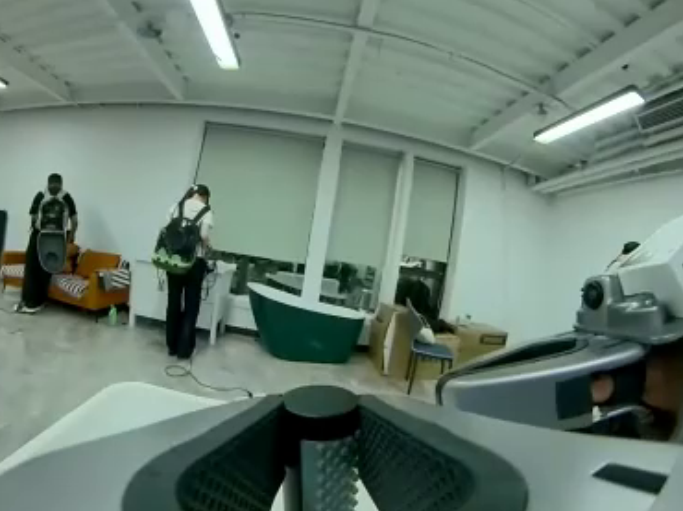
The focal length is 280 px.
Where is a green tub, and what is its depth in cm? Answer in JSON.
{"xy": [299, 331], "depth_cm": 250.4}
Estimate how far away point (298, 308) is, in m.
2.464
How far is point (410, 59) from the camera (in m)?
2.006
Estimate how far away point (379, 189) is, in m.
3.353
